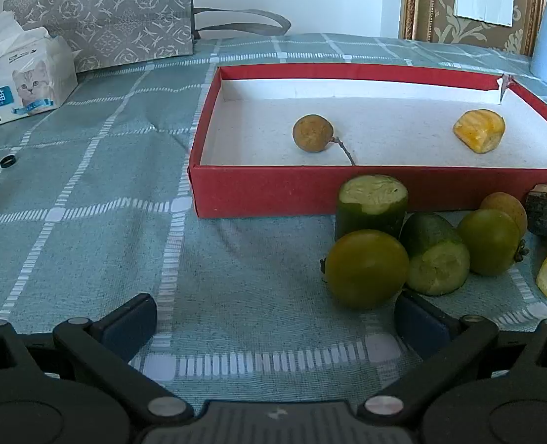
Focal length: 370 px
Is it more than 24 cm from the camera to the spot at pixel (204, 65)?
Yep

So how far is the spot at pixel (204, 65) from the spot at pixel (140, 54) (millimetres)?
93

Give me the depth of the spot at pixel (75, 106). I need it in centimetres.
35.3

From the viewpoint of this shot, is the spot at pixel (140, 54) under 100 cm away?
Yep

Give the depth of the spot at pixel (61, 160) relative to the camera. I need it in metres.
0.261

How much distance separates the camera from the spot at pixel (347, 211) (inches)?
6.5

